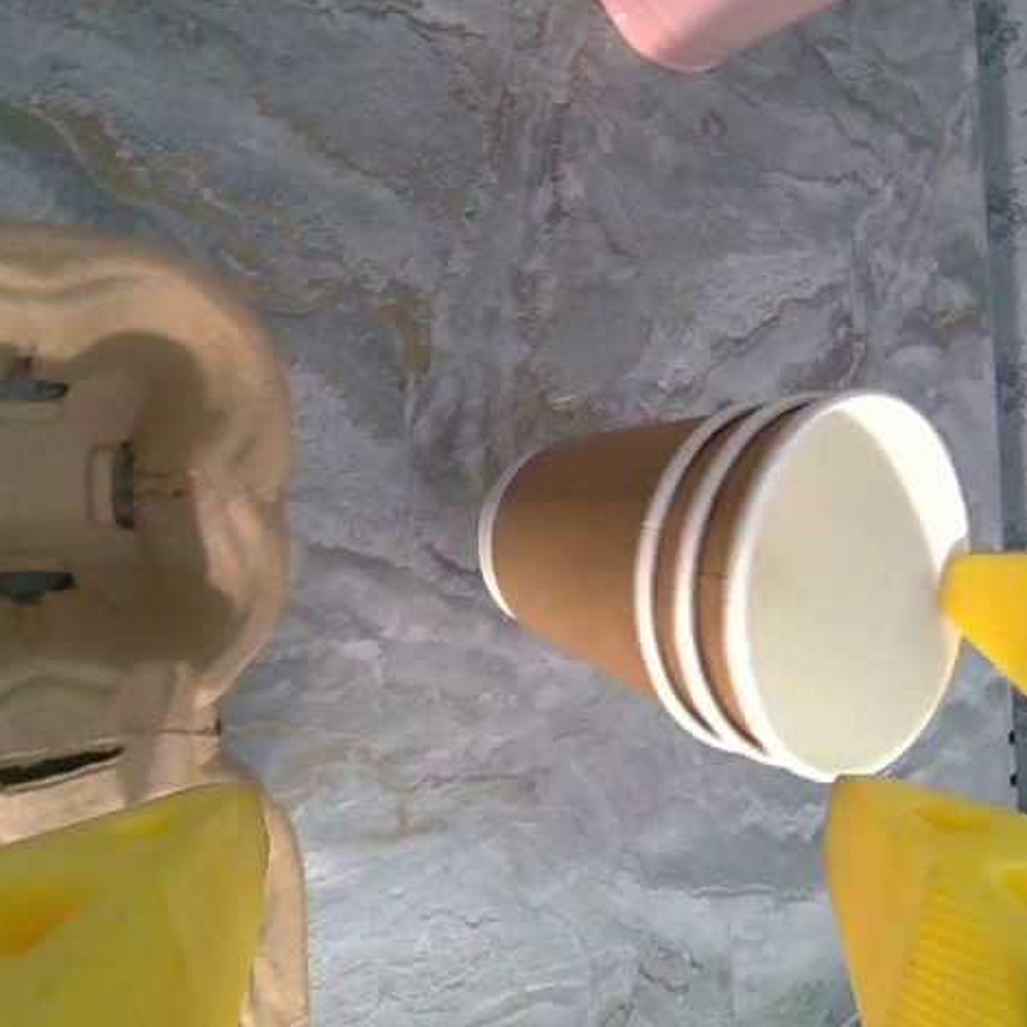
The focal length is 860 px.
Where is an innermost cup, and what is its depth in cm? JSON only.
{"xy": [840, 643], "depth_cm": 19.5}
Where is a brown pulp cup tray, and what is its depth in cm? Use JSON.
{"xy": [53, 409], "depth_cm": 20.4}
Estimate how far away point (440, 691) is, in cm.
28.9
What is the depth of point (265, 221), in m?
0.25
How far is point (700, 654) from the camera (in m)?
0.17
